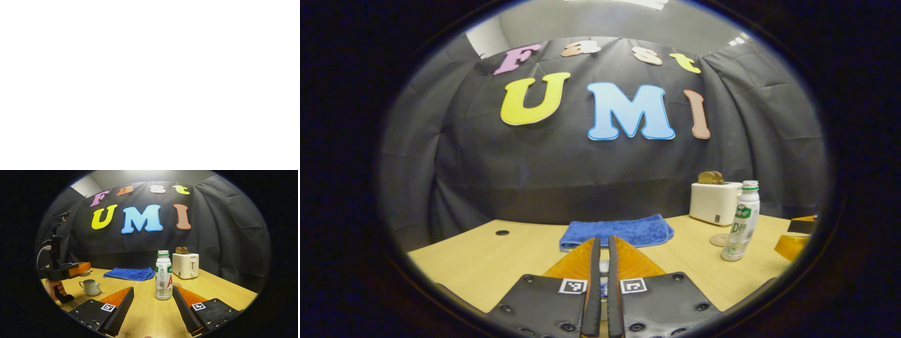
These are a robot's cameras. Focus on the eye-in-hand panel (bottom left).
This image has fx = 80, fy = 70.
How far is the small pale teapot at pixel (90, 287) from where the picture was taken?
22.0 centimeters
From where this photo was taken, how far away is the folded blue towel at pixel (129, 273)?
49.6 centimeters
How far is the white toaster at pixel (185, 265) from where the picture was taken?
40.3 centimeters
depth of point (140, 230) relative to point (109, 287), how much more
29.2 centimeters
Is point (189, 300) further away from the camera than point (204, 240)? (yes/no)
No
